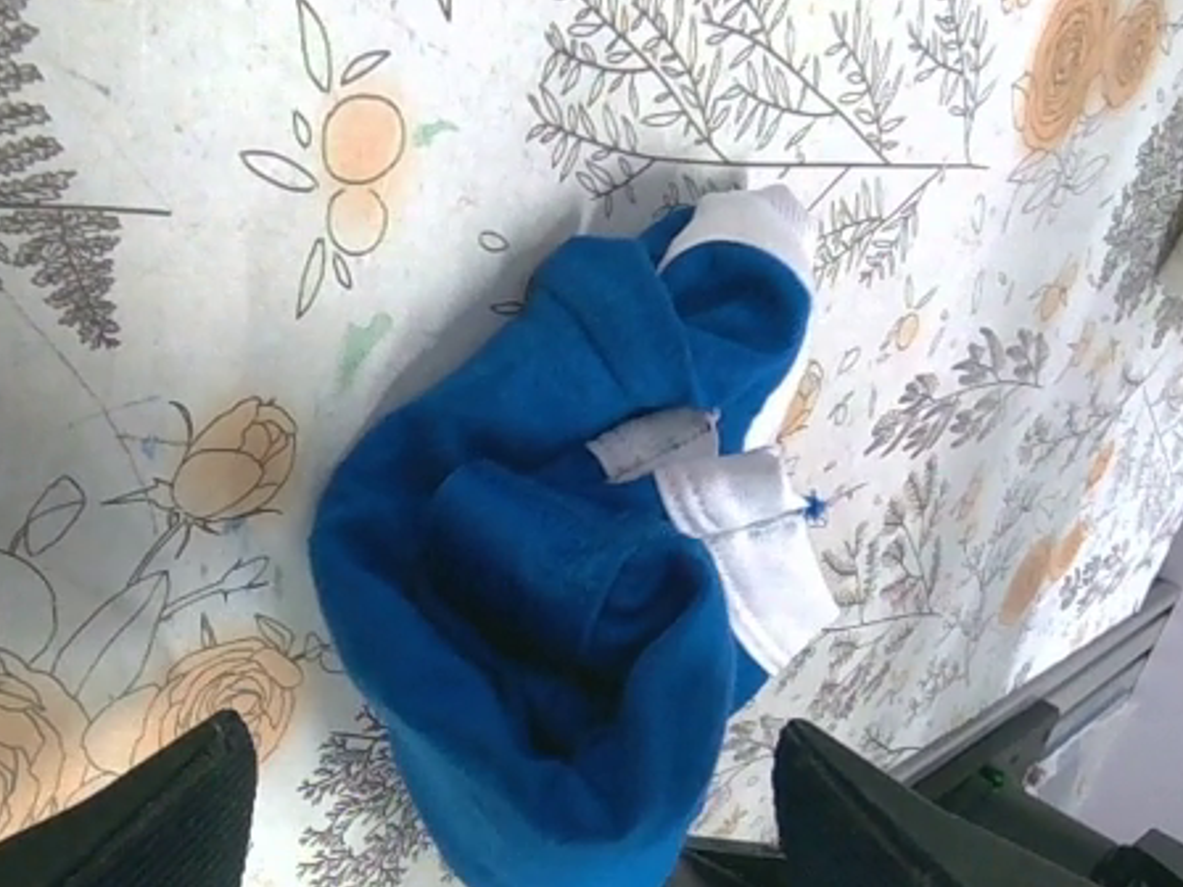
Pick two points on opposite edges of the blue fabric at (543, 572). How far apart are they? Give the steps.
Actual size ≈ 5.7 cm
Endpoints: (310, 542), (721, 595)
Apparent size = √((721 - 310)² + (595 - 542)²) = 414 px
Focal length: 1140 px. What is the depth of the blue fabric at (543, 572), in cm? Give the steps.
Depth = focal length × actual size / apparent size = 1140 × 5.7 / 414 = 15.7 cm
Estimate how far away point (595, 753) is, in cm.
15.4
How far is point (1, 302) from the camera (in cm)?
11.8
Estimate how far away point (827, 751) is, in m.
0.131
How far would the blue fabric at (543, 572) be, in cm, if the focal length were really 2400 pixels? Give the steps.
Depth = focal length × actual size / apparent size = 2400 × 5.7 / 414 = 33.0 cm
